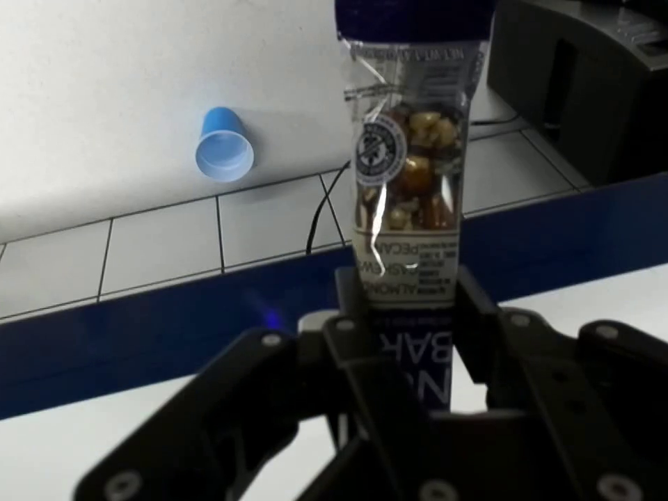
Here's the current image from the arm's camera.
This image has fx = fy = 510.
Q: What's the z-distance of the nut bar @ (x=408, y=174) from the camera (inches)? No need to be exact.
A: 6 inches
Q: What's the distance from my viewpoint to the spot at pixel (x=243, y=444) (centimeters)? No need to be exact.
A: 11 centimeters
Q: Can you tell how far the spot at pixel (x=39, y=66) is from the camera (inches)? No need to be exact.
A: 29 inches
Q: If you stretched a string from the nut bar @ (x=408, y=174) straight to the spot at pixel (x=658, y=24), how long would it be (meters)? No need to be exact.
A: 0.66 meters
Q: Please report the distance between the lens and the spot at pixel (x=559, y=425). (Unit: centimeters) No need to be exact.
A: 8 centimeters
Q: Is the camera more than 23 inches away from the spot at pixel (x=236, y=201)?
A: yes
